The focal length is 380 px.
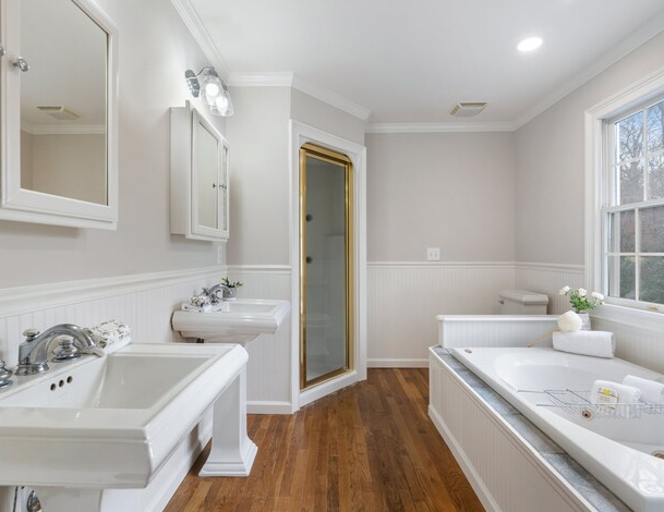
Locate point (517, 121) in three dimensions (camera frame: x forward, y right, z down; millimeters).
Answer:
(3547, 1716, -1250)

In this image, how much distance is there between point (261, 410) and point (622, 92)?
3.04 meters

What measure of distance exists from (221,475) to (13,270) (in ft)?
4.78

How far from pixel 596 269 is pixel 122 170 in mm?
2837

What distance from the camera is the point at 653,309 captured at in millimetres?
2152

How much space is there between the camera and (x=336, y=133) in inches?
121

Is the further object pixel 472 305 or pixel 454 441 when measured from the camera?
pixel 472 305

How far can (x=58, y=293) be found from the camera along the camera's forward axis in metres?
1.10

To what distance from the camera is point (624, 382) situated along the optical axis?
1861 mm

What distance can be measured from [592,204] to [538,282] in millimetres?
906

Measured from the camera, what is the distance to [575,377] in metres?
2.22

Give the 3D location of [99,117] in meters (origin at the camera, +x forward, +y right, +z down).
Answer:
(1.19, -0.74, -0.44)

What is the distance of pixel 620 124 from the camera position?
245 cm

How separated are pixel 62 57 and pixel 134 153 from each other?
0.51 meters

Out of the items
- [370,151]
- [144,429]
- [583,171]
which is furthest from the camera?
[370,151]

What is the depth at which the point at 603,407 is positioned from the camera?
5.56 ft

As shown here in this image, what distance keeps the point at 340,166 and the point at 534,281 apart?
1952 millimetres

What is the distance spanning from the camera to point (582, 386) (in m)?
2.17

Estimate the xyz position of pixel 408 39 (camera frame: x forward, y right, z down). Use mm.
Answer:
(2243, 449, -1279)

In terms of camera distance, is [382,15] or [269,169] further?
[269,169]

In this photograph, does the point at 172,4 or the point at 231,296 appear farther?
the point at 231,296

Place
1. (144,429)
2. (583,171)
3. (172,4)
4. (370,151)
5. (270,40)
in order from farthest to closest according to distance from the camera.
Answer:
(370,151) > (583,171) > (270,40) > (172,4) > (144,429)

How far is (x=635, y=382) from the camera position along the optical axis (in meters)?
1.79
